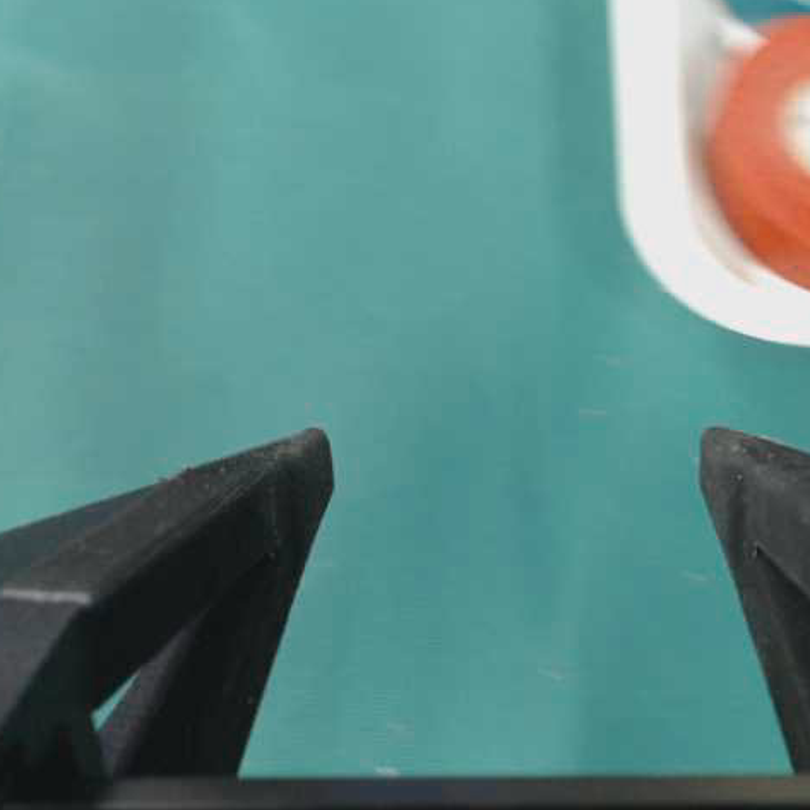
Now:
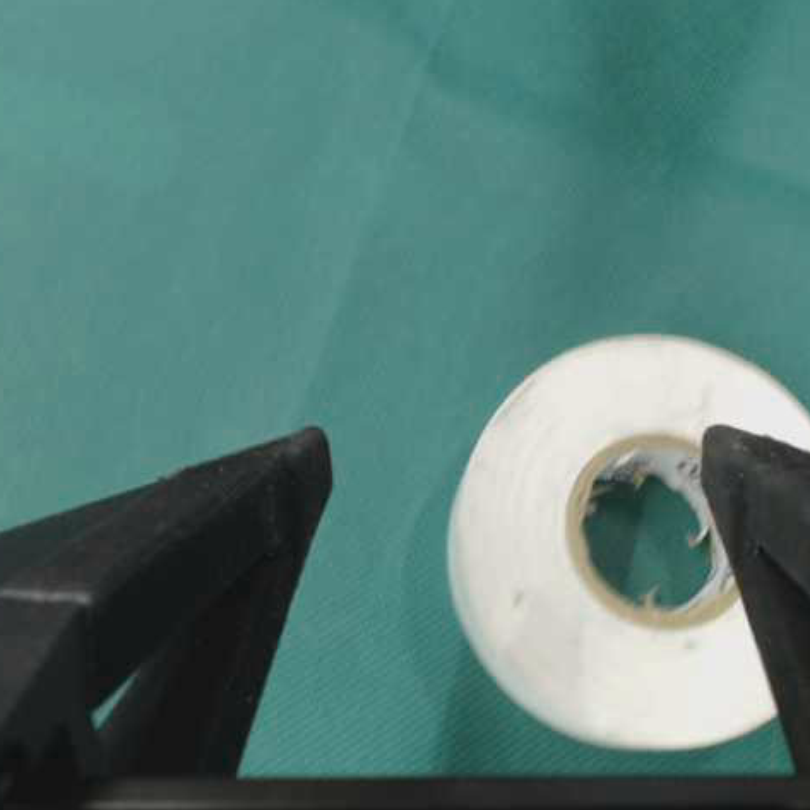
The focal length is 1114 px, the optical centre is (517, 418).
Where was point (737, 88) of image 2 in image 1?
out of view
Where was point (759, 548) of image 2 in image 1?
on the gripper
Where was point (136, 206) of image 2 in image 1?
out of view
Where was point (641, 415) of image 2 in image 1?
out of view
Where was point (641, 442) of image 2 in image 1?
out of view
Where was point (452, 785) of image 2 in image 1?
on the gripper
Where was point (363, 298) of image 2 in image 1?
out of view
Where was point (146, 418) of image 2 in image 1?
out of view
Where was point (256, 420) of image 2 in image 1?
out of view
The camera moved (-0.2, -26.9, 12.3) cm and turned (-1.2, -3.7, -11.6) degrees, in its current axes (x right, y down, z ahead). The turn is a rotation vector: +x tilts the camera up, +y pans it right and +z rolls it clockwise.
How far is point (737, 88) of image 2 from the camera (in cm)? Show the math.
Same point in image 1: out of view, so can't triangulate
Estimated depth ~ 26.0 cm
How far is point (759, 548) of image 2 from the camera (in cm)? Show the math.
Same point in image 1: it moves with the camera, so can't triangulate
Estimated depth ~ 13.6 cm
